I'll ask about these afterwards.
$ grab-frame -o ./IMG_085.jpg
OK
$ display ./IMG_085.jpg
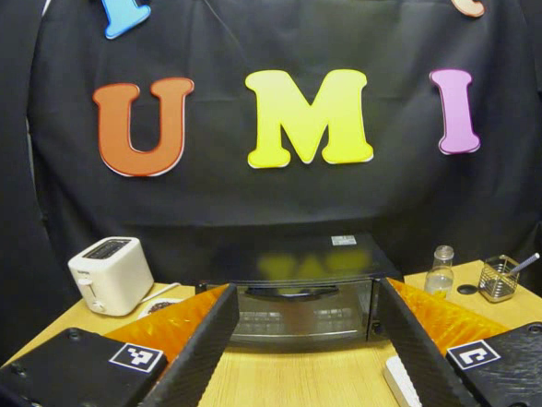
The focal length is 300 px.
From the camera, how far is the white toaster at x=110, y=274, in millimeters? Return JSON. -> {"result_mm": 540}
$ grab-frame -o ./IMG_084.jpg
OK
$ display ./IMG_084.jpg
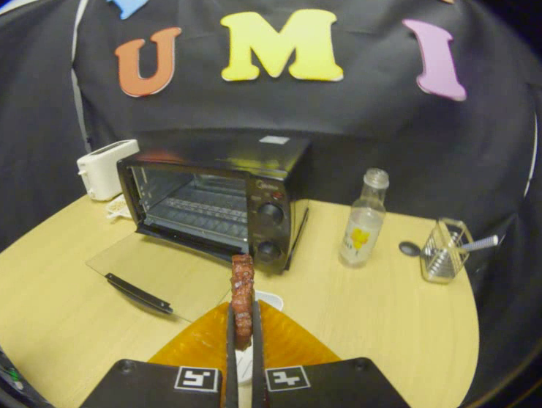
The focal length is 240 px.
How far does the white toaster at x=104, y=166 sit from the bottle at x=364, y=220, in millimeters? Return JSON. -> {"result_mm": 768}
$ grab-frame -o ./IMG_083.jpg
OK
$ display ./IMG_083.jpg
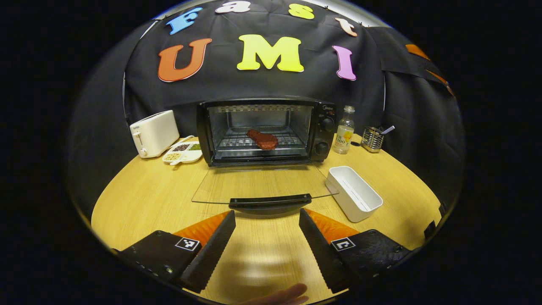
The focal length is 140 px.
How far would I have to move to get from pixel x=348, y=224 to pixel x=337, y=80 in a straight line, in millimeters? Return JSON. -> {"result_mm": 764}
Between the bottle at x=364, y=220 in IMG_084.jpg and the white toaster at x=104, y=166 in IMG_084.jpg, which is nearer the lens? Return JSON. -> {"result": "bottle"}
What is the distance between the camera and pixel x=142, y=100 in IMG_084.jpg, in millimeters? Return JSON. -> {"result_mm": 662}
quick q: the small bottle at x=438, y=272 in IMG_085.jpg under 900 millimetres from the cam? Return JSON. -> {"result": true}
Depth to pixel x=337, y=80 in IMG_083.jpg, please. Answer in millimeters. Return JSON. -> {"result_mm": 572}
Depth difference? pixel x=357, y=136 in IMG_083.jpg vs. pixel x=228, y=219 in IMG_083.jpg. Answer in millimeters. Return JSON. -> {"result_mm": 486}
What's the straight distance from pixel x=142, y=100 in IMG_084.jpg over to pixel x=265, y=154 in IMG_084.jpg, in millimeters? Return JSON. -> {"result_mm": 603}
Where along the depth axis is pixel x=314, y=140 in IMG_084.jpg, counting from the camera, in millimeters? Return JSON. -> {"result_mm": 648}
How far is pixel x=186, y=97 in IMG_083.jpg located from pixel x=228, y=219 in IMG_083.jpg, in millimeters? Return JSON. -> {"result_mm": 632}
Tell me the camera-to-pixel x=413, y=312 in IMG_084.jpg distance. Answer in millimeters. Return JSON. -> {"result_mm": 306}
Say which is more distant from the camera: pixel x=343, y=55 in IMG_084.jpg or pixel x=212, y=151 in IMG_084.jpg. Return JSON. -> {"result": "pixel x=343, y=55 in IMG_084.jpg"}
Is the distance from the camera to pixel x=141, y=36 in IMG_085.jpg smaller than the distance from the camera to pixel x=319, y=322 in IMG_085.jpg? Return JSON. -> {"result": false}
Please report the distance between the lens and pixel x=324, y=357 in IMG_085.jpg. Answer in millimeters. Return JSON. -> {"result_mm": 459}
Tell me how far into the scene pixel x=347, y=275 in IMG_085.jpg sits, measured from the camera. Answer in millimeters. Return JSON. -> {"result_mm": 422}
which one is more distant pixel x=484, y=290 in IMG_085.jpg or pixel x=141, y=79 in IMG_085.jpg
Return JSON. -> {"result": "pixel x=141, y=79 in IMG_085.jpg"}
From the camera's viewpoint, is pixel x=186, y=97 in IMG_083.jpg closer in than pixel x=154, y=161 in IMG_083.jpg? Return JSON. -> {"result": false}
